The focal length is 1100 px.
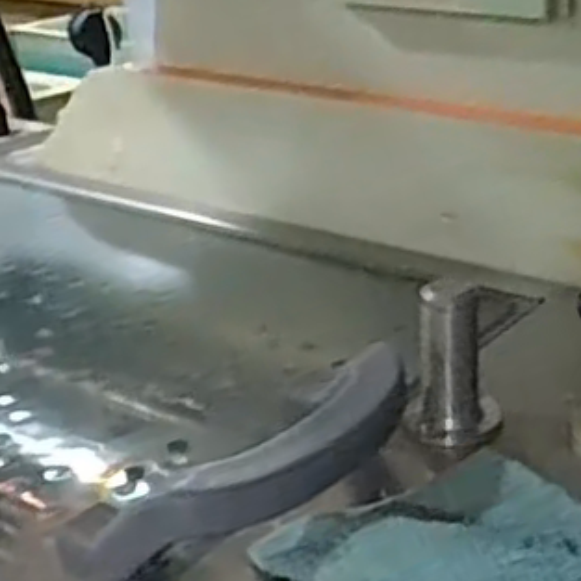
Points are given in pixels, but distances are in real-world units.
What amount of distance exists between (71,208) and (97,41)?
0.491m

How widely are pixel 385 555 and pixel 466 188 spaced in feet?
1.846

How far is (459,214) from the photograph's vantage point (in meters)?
1.080

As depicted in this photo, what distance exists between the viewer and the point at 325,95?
1.144 metres

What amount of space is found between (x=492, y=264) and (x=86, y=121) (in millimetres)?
545

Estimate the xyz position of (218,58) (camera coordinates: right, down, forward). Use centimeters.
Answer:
(-7.6, -25.1, 122.4)

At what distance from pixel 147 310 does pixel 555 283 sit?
37.8cm

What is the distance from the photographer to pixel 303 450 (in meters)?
0.601

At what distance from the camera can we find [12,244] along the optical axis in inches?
46.58

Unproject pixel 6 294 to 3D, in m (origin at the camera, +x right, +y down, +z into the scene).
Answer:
(-0.260, 0.004, 1.065)

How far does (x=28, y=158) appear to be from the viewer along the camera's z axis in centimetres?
142.0

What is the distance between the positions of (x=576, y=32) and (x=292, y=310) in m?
0.352

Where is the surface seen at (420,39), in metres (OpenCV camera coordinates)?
(0.123, -0.236, 1.039)

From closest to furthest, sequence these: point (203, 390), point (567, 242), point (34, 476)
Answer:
point (34, 476) → point (203, 390) → point (567, 242)

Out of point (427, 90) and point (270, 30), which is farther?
point (270, 30)

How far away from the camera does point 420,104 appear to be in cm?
106.9

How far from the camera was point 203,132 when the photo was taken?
4.129 feet

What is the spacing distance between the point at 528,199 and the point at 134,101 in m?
0.503

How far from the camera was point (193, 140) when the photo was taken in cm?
127.1

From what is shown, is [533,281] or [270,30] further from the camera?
[270,30]

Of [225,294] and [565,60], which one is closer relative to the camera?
[565,60]

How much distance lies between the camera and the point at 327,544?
23.38 inches

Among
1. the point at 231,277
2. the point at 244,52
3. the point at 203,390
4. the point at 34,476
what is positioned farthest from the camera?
the point at 244,52
